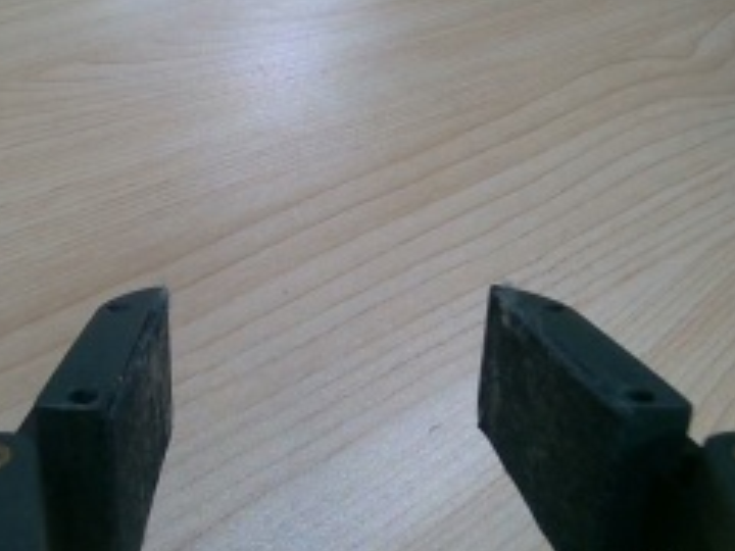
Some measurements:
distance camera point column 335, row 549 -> 149 mm.
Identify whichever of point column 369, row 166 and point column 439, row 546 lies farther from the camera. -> Point column 369, row 166.
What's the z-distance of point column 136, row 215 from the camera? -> 199 mm.
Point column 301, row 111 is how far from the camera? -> 244 mm.
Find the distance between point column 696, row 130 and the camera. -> 274 mm.
